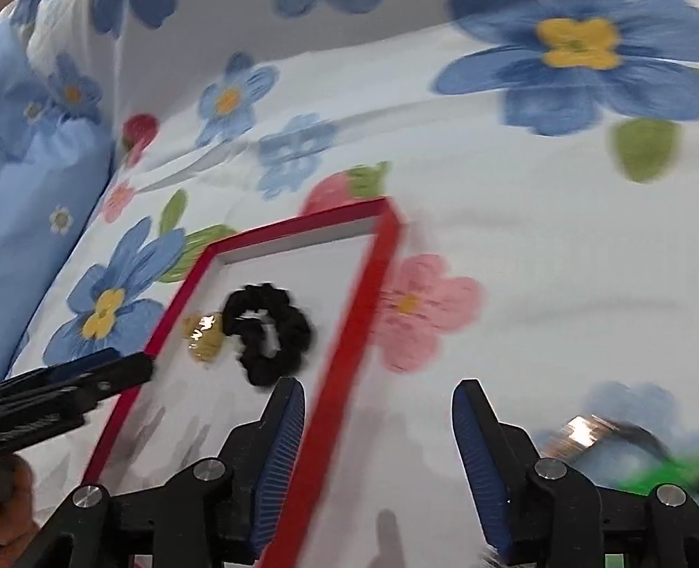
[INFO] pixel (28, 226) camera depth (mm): 583
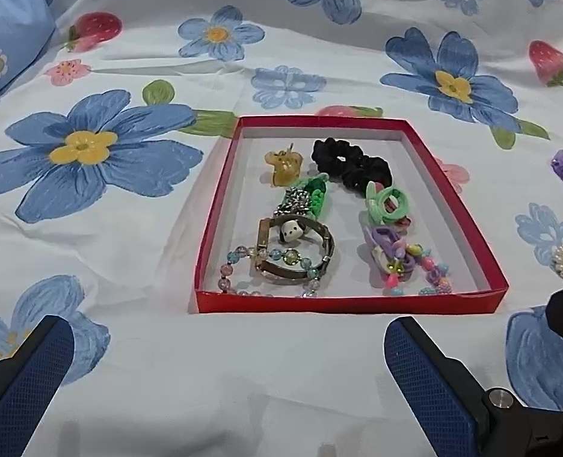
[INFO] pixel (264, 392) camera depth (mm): 153
